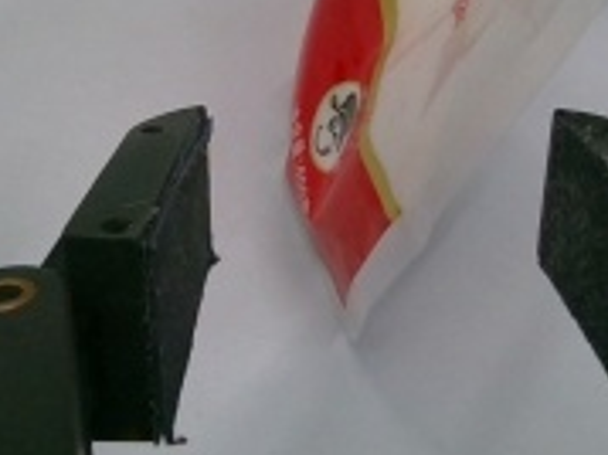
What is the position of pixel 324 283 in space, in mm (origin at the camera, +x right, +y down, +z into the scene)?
(5, 15, 199)

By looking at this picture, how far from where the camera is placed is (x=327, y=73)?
0.595 ft

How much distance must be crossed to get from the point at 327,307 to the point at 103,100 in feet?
0.28

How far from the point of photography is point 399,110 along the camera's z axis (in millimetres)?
137

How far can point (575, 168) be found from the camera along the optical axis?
94 millimetres

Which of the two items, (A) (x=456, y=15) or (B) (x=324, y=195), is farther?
(B) (x=324, y=195)

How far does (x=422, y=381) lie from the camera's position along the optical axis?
19.3 centimetres

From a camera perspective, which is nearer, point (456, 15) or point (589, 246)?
point (589, 246)

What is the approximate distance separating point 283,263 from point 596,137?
116mm

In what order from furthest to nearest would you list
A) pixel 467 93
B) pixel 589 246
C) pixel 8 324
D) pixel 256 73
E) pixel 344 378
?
1. pixel 256 73
2. pixel 344 378
3. pixel 467 93
4. pixel 589 246
5. pixel 8 324

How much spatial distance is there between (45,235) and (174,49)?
0.07 metres

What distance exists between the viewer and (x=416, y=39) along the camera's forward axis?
0.15m

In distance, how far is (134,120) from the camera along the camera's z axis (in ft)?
0.68

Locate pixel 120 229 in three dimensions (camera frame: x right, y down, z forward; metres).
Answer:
(-0.019, 0.000, 0.079)

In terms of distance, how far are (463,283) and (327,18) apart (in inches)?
3.22

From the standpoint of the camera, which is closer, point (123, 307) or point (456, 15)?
point (123, 307)

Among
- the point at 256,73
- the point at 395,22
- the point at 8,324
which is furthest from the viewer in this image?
the point at 256,73

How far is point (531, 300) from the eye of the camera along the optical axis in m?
0.21

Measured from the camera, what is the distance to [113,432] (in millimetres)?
83

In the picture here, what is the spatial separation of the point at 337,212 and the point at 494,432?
0.07 metres

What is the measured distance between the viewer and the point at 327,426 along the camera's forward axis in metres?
0.18

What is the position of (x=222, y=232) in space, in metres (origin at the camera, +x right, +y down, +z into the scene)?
(-0.022, 0.001, 0.199)

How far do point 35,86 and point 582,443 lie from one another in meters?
0.18
